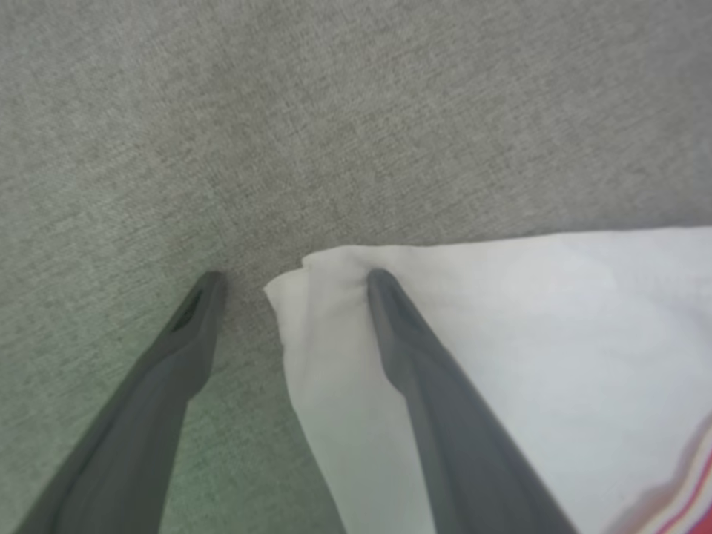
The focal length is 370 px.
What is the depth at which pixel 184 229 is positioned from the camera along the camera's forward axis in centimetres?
8.3

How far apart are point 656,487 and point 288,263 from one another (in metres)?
0.126

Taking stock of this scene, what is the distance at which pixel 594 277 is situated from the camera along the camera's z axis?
9.8cm

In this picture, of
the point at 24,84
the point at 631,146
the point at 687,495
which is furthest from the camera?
the point at 687,495

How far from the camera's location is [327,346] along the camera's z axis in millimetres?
92

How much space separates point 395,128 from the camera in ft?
0.285

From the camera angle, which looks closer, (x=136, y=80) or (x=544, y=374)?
(x=136, y=80)

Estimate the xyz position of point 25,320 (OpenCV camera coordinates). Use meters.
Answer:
(-0.081, 0.014, 0.080)

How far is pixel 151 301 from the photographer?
8.4 cm

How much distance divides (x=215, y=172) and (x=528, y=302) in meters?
0.085

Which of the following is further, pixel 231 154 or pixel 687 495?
pixel 687 495

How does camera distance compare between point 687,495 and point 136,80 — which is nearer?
point 136,80

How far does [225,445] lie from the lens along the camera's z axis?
0.300 feet

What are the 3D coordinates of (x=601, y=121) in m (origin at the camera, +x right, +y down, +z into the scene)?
(0.060, -0.036, 0.094)

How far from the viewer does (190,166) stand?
3.21 inches

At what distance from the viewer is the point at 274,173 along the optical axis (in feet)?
0.276

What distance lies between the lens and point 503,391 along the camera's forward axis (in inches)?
4.03

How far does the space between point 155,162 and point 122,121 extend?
0.041 feet

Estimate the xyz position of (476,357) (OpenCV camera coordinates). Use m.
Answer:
(0.031, 0.024, 0.100)

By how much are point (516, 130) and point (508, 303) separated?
4.3cm

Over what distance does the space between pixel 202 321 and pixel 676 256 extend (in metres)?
0.120

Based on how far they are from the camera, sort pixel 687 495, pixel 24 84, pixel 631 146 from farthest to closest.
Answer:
pixel 687 495 → pixel 631 146 → pixel 24 84

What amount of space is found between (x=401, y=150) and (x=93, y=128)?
7.3 centimetres
